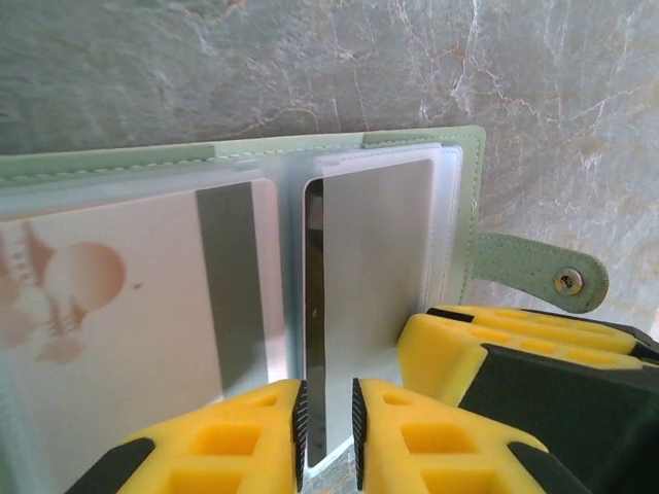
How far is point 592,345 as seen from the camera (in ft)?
0.392

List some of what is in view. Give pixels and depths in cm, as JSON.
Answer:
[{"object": "credit cards", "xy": [124, 309], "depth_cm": 7.9}]

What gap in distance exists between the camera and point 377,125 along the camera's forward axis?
4.65 inches

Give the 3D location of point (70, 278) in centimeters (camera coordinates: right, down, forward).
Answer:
(-4.5, 0.5, 7.2)

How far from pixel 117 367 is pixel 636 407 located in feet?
0.345

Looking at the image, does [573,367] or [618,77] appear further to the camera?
[618,77]

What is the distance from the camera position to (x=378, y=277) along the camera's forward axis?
127mm

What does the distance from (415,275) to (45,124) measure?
0.113m

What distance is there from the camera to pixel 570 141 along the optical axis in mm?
207

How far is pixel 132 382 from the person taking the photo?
0.085 meters

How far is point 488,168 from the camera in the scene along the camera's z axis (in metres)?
0.163

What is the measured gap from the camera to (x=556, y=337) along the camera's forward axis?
12.4 cm

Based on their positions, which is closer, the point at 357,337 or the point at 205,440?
the point at 205,440

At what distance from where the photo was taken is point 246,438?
0.070 metres

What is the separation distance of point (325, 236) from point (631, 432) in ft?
0.256

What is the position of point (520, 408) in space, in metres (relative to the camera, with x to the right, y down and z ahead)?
(0.046, 0.037, 0.094)

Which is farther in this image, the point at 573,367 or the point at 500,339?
the point at 500,339

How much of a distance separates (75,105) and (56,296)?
0.034 m
